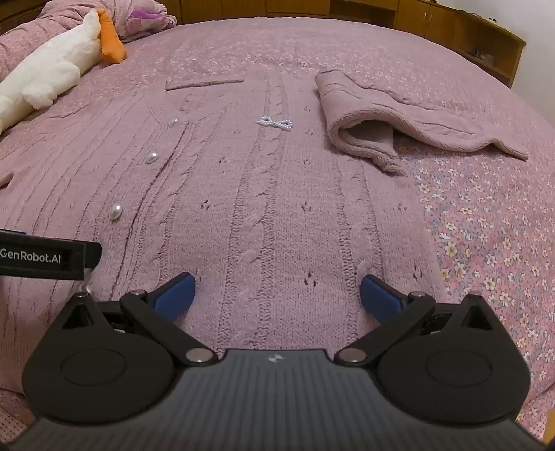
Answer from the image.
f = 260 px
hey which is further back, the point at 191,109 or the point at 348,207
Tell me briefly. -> The point at 191,109 is further.
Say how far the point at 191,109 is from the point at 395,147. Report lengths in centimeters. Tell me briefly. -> Around 28.1 cm.
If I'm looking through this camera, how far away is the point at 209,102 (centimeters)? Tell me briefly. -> That's 34.7 cm.
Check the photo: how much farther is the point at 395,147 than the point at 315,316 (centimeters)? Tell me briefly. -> Around 10.9 cm deeper.
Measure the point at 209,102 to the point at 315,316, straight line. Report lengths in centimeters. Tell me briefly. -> Around 33.0 cm, point to point.
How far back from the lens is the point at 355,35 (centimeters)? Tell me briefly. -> 64.6 cm, roughly.
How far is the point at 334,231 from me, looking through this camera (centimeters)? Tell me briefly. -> Roughly 19.2 cm from the viewpoint.
